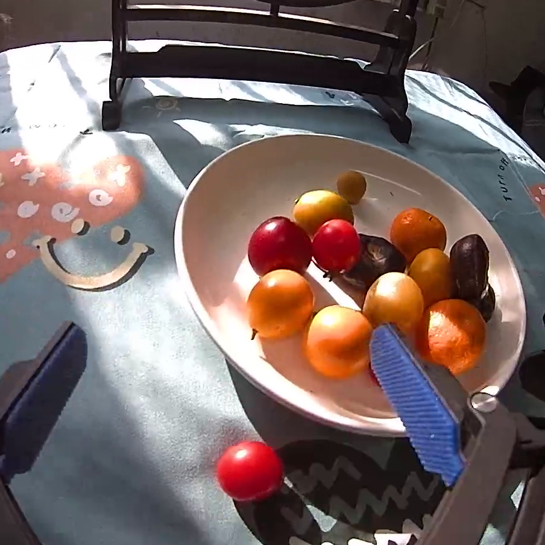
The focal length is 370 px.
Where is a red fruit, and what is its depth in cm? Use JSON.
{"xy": [275, 245], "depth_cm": 21.2}
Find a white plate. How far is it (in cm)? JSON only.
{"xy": [255, 182], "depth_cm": 28.8}
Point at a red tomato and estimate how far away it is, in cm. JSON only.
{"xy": [249, 468], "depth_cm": 13.5}
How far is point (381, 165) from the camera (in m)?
0.315
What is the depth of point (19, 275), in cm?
21.0
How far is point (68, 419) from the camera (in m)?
0.156
